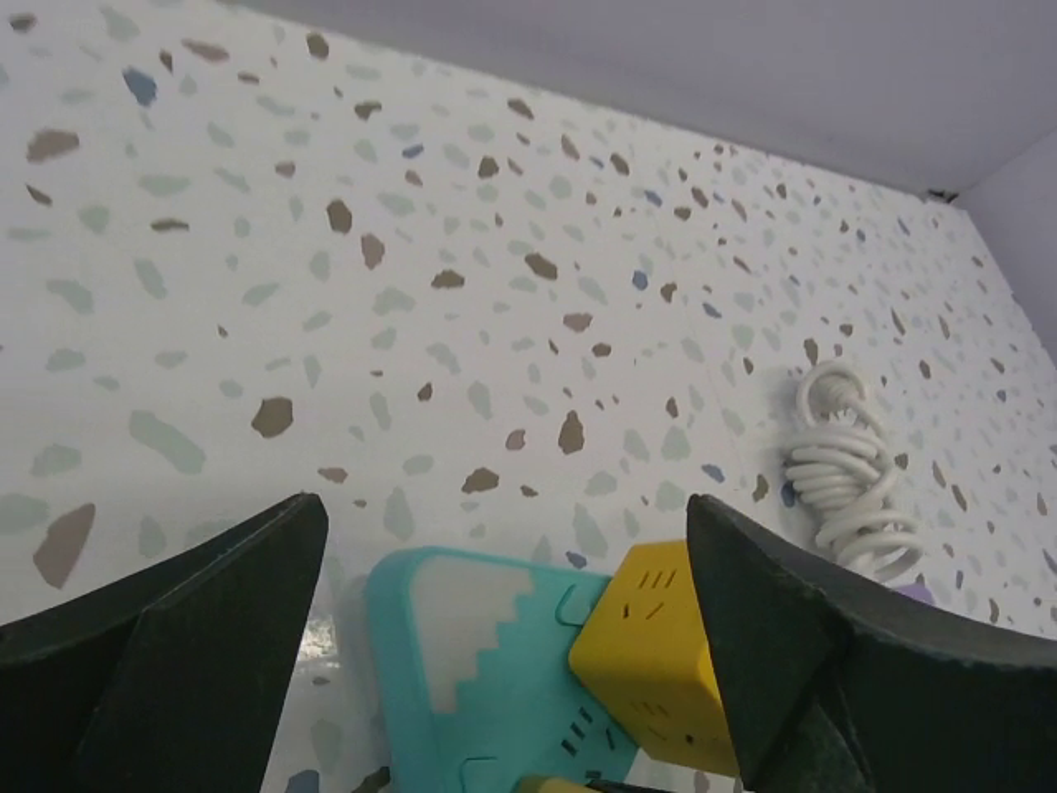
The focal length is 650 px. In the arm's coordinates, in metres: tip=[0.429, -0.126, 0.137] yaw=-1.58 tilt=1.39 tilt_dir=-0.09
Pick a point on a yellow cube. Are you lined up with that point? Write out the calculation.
Yellow cube: at (639, 656)
Where the gripper would land if it went straight down: (407, 586)
Gap right in the image ≈ 0.071 m
Gap up in the image ≈ -0.019 m
Image right, in the arm's axes = (cos(yaw), sin(yaw)) = (cos(-1.58), sin(-1.58)) = (-0.009, -1.000)
Image up, in the arm's axes = (-sin(yaw), cos(yaw)) = (1.000, -0.009)
Move = gap right × image right + gap up × image up = 0.071 × (-0.009, -1.000) + (-0.019) × (1.000, -0.009) = (-0.020, -0.071) m
Goal = tip + move = (0.429, -0.126) + (-0.020, -0.071) = (0.409, -0.197) m
Length of the move = √((-0.020)² + (-0.071)²) = 0.074 m
Lined up (within 0.02 m)? 0.074 ≥ 0.02, so no
